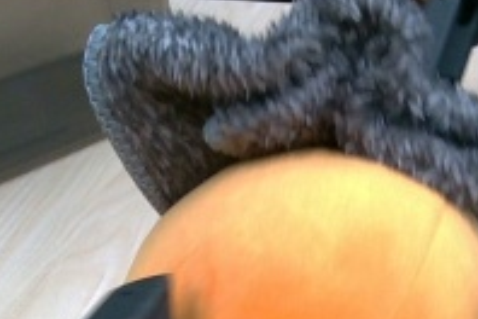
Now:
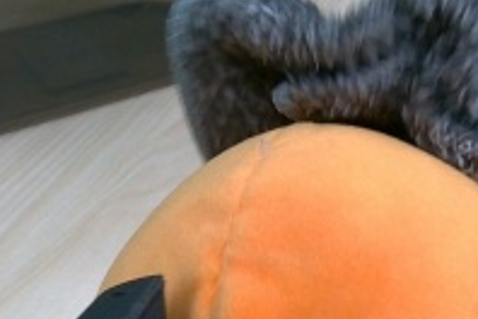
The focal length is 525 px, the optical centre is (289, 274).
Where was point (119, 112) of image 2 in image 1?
[61, 169]
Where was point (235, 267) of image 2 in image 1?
out of view
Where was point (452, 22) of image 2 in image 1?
moved
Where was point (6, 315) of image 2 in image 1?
out of view
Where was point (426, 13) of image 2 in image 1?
moved
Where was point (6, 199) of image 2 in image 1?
out of view
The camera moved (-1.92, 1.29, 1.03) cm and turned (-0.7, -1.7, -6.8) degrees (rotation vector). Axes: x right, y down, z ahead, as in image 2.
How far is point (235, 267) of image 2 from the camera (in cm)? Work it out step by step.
In image 1: out of view, so can't triangulate
Depth by eye ~ 9.2 cm
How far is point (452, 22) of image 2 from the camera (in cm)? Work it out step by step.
In image 1: it moved, so can't triangulate
Depth by eye ~ 11.9 cm
